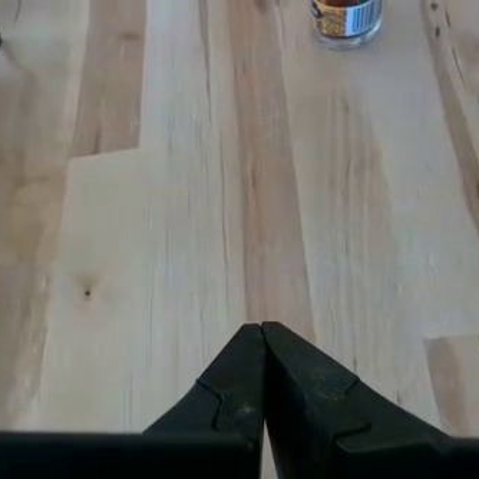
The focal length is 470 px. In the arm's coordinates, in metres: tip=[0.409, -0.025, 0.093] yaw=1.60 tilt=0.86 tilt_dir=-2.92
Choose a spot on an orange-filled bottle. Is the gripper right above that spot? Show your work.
Orange-filled bottle: at (340, 27)
Where the gripper would land: (288, 415)
Offset right in the image ≈ 0.046 m
Offset up in the image ≈ 0.203 m
Image right, in the arm's axes = (cos(yaw), sin(yaw)) = (cos(1.60), sin(1.60)) = (-0.029, 1.000)
Image up, in the arm's axes = (-sin(yaw), cos(yaw)) = (-1.000, -0.029)
Move = offset right * image right + offset up * image up = 0.046 * (-0.029, 1.000) + 0.203 * (-1.000, -0.029) = (-0.204, 0.040) m
Target = tip + move = (0.409, -0.025) + (-0.204, 0.040) = (0.205, 0.015) m
Length of the move = sqrt((-0.204)^2 + 0.040^2) = 0.208 m
Lined up (within 0.02 m)? 0.208 >= 0.02, so no
